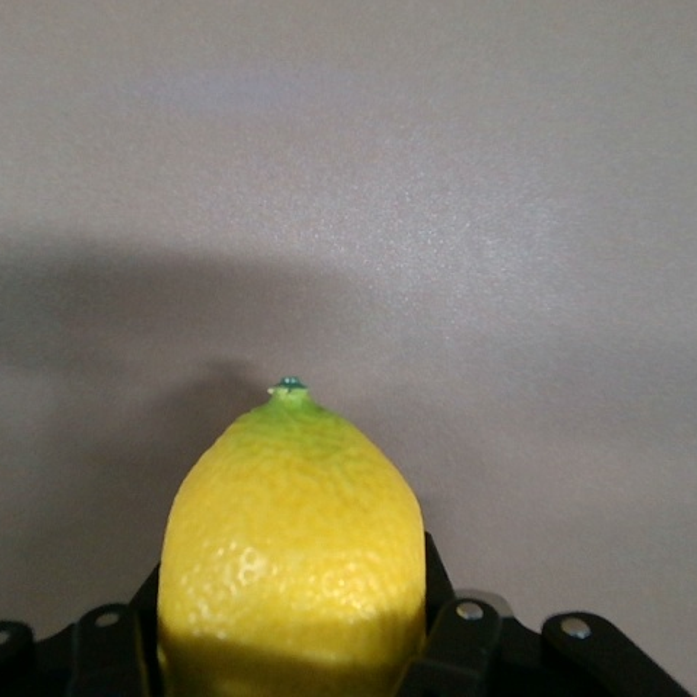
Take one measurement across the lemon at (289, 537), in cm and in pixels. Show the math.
Real size ≈ 5.3 cm
Opposite edges: (166, 537), (423, 537)
Size in pixels = 423 - 166 = 257 px
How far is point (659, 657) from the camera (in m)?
0.194
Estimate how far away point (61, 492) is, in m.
0.163
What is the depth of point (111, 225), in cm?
15.4
